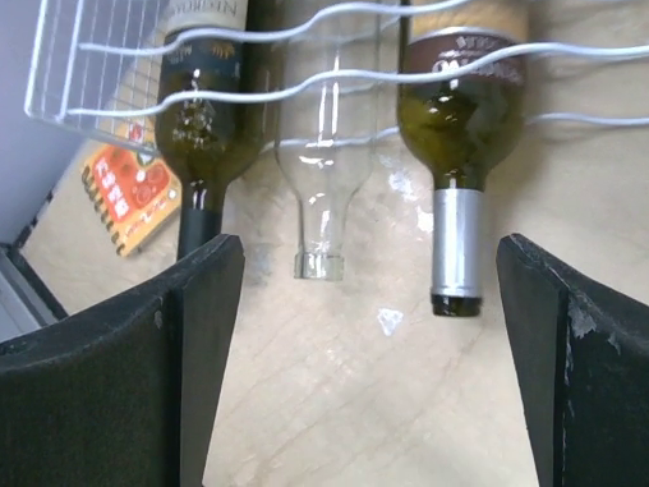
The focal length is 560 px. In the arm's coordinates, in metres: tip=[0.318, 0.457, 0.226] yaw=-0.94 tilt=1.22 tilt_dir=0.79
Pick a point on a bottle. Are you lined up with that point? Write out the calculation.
Bottle: pixel (458, 115)
Where the gripper would land if lowered straight down: (512, 305)
Gap right in the picture ≈ -0.008 m
Gap up in the picture ≈ 0.094 m
Picture right, in the arm's axes = (cos(yaw), sin(yaw)) = (cos(-0.94), sin(-0.94)) = (0.590, -0.808)
Picture up, in the arm's axes = (-sin(yaw), cos(yaw)) = (0.808, 0.590)
Move = gap right × picture right + gap up × picture up = -0.008 × (0.590, -0.808) + 0.094 × (0.808, 0.590) = (0.071, 0.062) m
Goal = tip + move = (0.318, 0.457) + (0.071, 0.062) = (0.389, 0.519) m
Distance to move = √(0.071² + 0.062²) = 0.094 m
Lined up (within 0.02 m)? 0.094 ≥ 0.02, so no
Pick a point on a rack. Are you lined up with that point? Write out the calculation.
Rack: pixel (92, 87)
Where the gripper would land if lowered straight down: (512, 305)
Gap right in the picture ≈ -0.242 m
Gap up in the picture ≈ 0.141 m
Picture right, in the arm's axes = (cos(yaw), sin(yaw)) = (cos(-0.94), sin(-0.94)) = (0.590, -0.808)
Picture up, in the arm's axes = (-sin(yaw), cos(yaw)) = (0.808, 0.590)
Move = gap right × picture right + gap up × picture up = -0.242 × (0.590, -0.808) + 0.141 × (0.808, 0.590) = (-0.029, 0.279) m
Goal = tip + move = (0.318, 0.457) + (-0.029, 0.279) = (0.289, 0.736) m
Distance to move = √((-0.029)² + 0.279²) = 0.281 m
Lined up (within 0.02 m)? 0.281 ≥ 0.02, so no
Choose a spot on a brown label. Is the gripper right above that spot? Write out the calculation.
Brown label: pixel (442, 51)
Where the gripper would land if lowered straight down: (512, 305)
Gap right in the picture ≈ -0.011 m
Gap up in the picture ≈ 0.126 m
Picture right, in the arm's axes = (cos(yaw), sin(yaw)) = (cos(-0.94), sin(-0.94)) = (0.590, -0.808)
Picture up, in the arm's axes = (-sin(yaw), cos(yaw)) = (0.808, 0.590)
Move = gap right × picture right + gap up × picture up = -0.011 × (0.590, -0.808) + 0.126 × (0.808, 0.590) = (0.095, 0.083) m
Goal = tip + move = (0.318, 0.457) + (0.095, 0.083) = (0.413, 0.540) m
Distance to move = √(0.095² + 0.083²) = 0.126 m
Lined up (within 0.02 m)? 0.126 ≥ 0.02, so no
